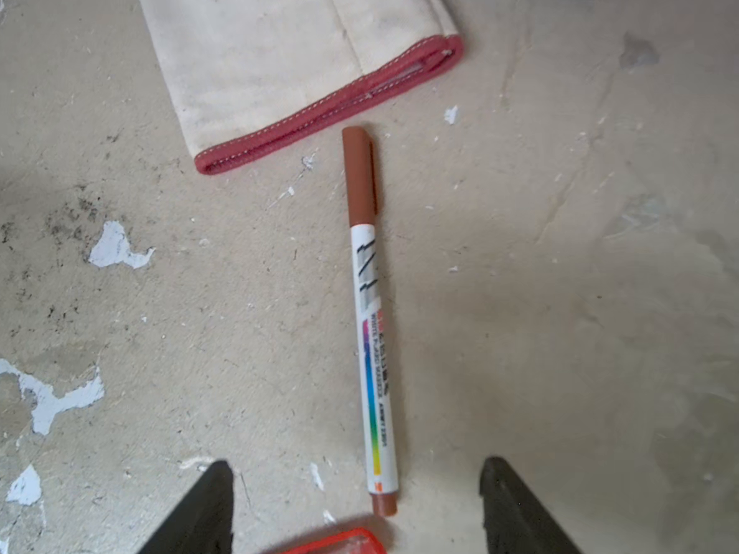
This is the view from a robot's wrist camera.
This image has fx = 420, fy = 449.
depth of the point at (x=210, y=305) (cm) = 17.9
the work glove located at (x=276, y=38)-the white marker located at (x=372, y=340) closer to camera = white marker
camera-to-point at (x=52, y=58) distance (cm) = 21.1
